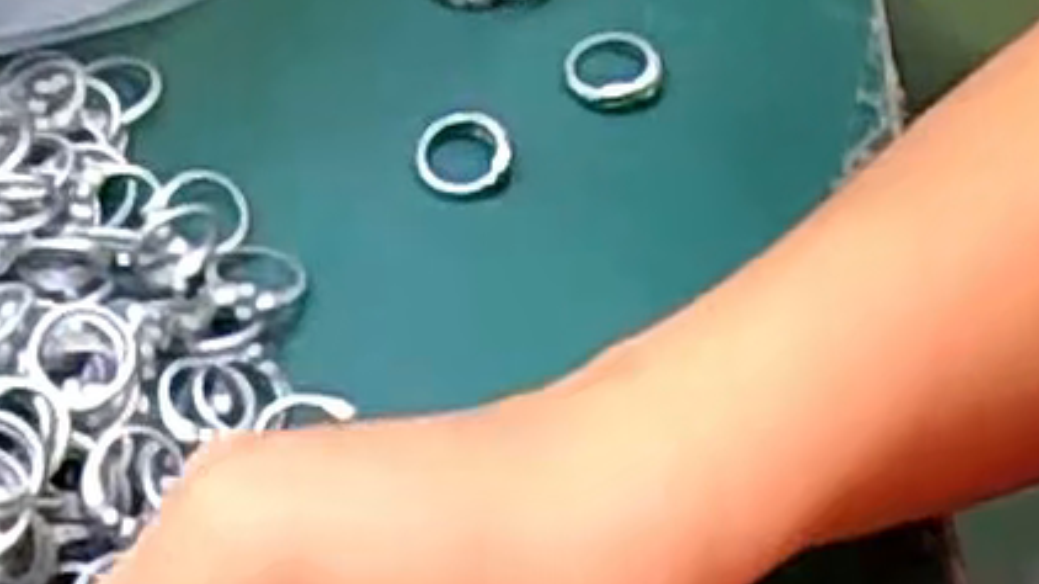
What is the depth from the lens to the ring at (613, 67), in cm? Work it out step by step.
Edge pixels: (561, 71), (665, 71)
Physical size across the view ≈ 2.5 cm
Size in the image = 665 - 561 = 104 px
Focal length ≈ 1800 px
Distance = focal length * physical size / size in the image = 1800 * 2.5 / 104 = 43.3 cm
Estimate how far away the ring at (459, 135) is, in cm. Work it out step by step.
Edge pixels: (412, 155), (515, 155)
Physical size across the view ≈ 2.4 cm
Size in the image = 515 - 412 = 103 px
Distance = focal length * physical size / size in the image = 1800 * 2.4 / 103 = 41.9 cm
